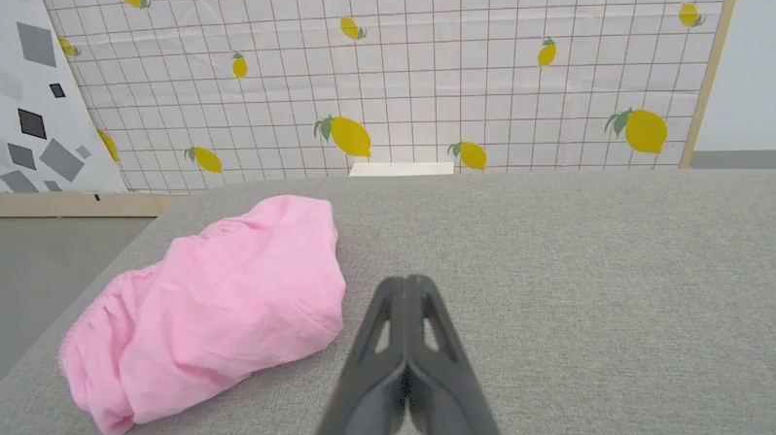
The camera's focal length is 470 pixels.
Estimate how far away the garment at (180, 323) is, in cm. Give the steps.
Actual span: about 15.3 cm
Endpoints: (65, 375), (334, 256)
Span in pixels = sqrt((334 - 65)^2 + (375 - 256)^2) = 294 px
Depth = focal length * actual span / span in pixels = 470 * 15.3 / 294 = 24.5 cm
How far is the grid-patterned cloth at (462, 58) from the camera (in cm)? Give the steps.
Actual span: about 123.0 cm
Endpoints: (71, 58), (708, 58)
Span in pixels = 708 - 71 = 637 px
Depth = focal length * actual span / span in pixels = 470 * 123.0 / 637 = 90.8 cm
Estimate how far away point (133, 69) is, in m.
0.962
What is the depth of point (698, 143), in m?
1.099
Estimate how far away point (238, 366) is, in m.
0.255
